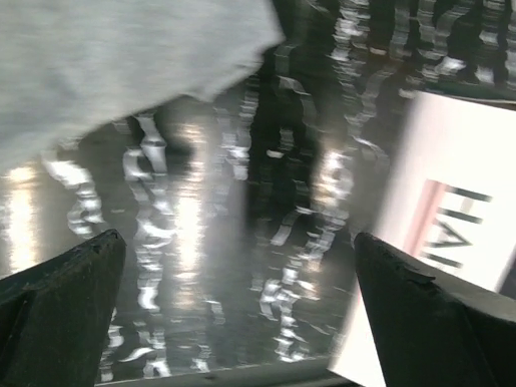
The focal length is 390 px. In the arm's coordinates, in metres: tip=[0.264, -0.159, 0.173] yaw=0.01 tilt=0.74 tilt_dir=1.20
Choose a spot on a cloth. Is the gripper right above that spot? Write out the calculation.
Cloth: pixel (52, 43)
Going straight down, the gripper lands at: (175, 178)
Offset right in the picture ~ -0.077 m
Offset up in the picture ~ 0.090 m
Picture right, in the arm's axes = (cos(yaw), sin(yaw)) = (cos(0.01), sin(0.01)) = (1.000, 0.010)
Picture up, in the arm's axes = (-sin(yaw), cos(yaw)) = (-0.010, 1.000)
Move = offset right * picture right + offset up * picture up = -0.077 * (1.000, 0.010) + 0.090 * (-0.010, 1.000) = (-0.078, 0.089) m
Goal = tip + move = (0.264, -0.159) + (-0.078, 0.089) = (0.186, -0.070) m
Distance to move = sqrt((-0.078)**2 + 0.089**2) = 0.118 m
Lined up (within 0.02 m)? 0.118 >= 0.02, so no
